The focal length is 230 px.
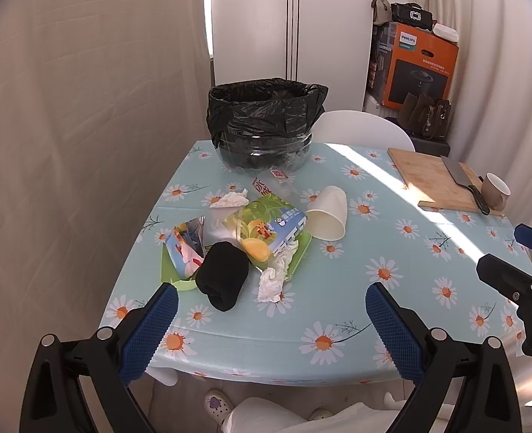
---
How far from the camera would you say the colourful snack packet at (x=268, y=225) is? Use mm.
338 millimetres.
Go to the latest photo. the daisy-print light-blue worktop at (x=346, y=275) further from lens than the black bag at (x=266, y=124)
No.
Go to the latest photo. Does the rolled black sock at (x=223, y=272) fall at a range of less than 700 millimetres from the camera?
Yes.
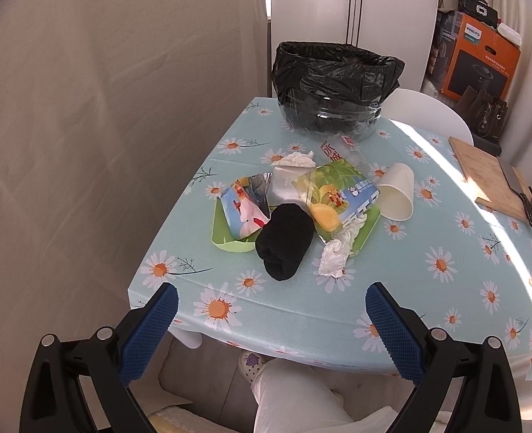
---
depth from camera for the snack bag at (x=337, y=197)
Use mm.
295 millimetres.
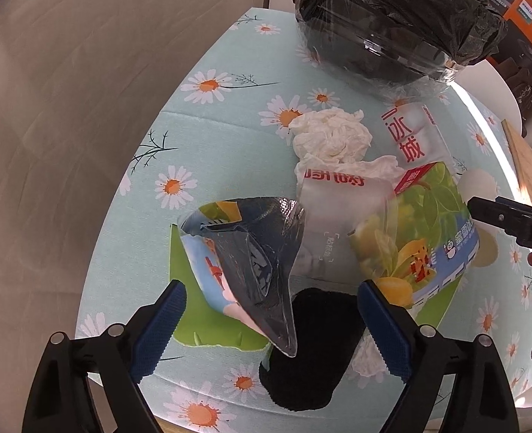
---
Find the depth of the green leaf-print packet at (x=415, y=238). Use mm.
120 millimetres.
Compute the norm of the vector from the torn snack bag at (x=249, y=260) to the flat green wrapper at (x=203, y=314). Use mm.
57 millimetres.
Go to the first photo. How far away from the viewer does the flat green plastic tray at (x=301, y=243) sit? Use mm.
360 millimetres.
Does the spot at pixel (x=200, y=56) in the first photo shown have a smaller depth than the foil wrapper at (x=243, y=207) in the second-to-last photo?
No.
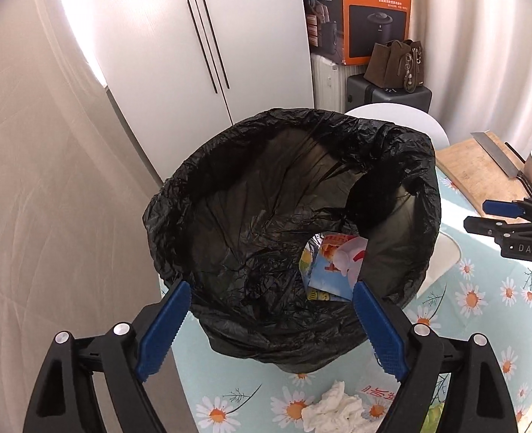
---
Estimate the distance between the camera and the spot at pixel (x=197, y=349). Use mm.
282 millimetres.
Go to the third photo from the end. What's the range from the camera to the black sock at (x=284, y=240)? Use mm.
263 millimetres.
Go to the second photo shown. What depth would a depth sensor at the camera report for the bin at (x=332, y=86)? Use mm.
342 millimetres.
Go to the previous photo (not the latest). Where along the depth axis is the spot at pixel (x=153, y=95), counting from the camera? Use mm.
462 millimetres.
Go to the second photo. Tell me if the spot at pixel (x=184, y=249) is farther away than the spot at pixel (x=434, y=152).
No.
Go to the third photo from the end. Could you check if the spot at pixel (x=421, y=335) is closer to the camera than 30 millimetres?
No.
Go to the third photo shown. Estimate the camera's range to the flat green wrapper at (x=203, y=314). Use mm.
136 millimetres.
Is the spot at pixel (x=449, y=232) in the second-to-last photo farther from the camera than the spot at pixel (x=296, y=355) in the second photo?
No.
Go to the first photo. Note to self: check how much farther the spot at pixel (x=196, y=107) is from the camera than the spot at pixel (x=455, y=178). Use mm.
583 millimetres.
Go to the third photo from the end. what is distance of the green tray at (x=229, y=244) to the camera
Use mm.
296 millimetres.
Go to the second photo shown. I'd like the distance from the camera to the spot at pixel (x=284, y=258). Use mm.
259 millimetres.
